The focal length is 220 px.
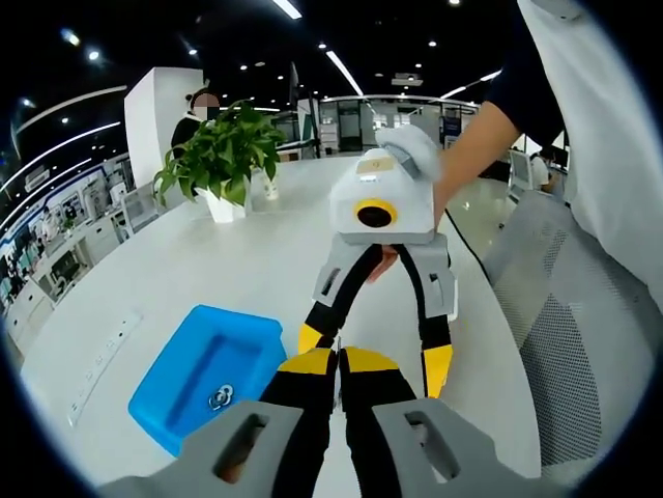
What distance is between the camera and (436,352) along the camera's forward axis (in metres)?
0.128

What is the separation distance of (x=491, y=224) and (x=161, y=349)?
3147 millimetres

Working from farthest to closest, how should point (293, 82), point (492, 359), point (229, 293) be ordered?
point (293, 82) → point (229, 293) → point (492, 359)

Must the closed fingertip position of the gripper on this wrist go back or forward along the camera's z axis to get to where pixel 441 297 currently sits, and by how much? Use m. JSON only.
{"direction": "forward", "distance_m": 0.028}

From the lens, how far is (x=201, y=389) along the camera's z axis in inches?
6.75

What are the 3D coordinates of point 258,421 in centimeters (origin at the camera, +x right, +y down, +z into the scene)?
(-2.4, 5.3, 4.9)

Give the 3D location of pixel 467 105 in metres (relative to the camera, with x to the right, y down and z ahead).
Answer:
(3.601, -3.951, 4.205)

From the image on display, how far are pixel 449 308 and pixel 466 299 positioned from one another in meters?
0.167

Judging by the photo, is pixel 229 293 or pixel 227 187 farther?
pixel 227 187

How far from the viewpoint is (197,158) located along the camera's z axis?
43.3 cm

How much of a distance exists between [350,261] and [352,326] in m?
0.108

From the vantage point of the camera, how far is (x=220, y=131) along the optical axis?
46.5cm

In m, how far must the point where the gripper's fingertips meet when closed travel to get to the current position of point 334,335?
0.062

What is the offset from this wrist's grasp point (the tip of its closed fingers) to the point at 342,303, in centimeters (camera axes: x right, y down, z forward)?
(0.2, -1.4, 6.3)

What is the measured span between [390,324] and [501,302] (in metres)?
0.191

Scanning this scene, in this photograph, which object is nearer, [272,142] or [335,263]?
[335,263]

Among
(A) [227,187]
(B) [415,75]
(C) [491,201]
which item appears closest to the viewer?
(A) [227,187]

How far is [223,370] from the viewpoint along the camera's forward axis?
0.197 meters

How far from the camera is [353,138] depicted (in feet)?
17.497

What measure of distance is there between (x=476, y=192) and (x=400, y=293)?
13.904 ft

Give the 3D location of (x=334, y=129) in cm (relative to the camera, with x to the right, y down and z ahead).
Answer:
(-5.1, -325.7, 528.7)

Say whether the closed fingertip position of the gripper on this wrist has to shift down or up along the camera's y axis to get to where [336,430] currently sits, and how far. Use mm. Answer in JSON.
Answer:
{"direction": "down", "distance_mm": 100}

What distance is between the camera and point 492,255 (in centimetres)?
31.2

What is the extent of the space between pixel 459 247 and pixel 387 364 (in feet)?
1.220

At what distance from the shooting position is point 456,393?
157 mm

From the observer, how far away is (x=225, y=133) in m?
0.452

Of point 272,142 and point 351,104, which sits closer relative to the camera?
point 272,142
